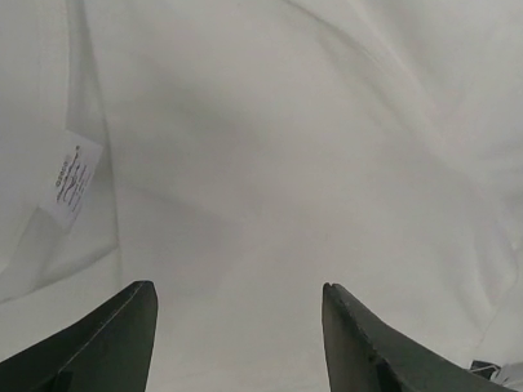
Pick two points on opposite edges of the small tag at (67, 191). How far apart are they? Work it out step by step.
Physical span ≈ 3.5 cm
Edge pixels: (57, 222), (85, 139)
Span in the image = sqrt((85 - 57)^2 + (222 - 139)^2) = 88 px
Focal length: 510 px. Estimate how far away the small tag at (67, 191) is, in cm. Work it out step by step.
Depth = focal length * physical span / span in the image = 510 * 3.5 / 88 = 20.3 cm
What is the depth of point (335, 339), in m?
0.123
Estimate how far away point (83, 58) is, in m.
0.182
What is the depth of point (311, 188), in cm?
22.1
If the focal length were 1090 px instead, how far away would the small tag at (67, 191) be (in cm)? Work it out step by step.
Depth = focal length * physical span / span in the image = 1090 * 3.5 / 88 = 43.4 cm
